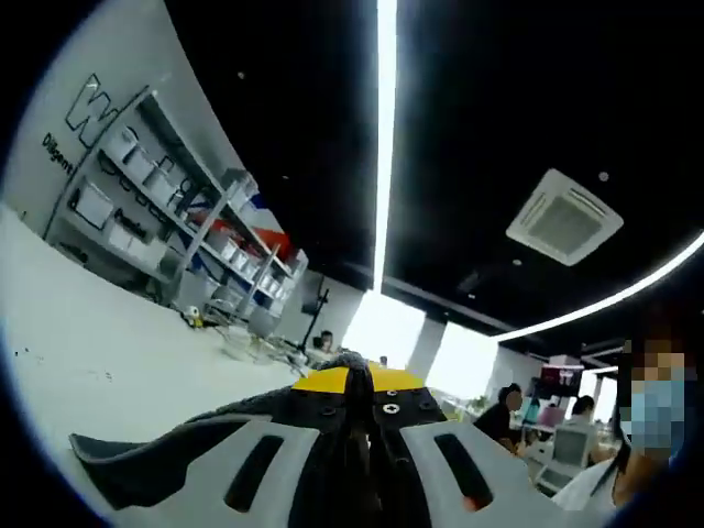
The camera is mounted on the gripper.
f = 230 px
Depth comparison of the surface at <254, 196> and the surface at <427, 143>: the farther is the surface at <254, 196>.
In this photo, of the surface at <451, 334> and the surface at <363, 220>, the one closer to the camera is the surface at <363, 220>.
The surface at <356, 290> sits 6.6 metres from the camera.
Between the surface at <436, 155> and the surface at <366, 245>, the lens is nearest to the surface at <436, 155>.
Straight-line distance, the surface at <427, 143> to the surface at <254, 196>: 2.9 metres.
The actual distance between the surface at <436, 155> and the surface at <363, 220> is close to 1.7 metres.
